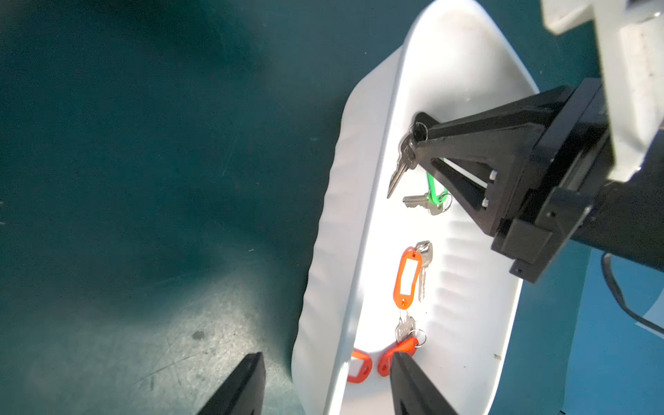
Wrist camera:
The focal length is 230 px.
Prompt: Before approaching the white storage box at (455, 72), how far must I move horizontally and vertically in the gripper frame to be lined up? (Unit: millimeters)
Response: 70 millimeters right, then 98 millimeters up

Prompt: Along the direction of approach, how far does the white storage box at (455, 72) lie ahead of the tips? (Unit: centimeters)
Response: approximately 9 centimeters

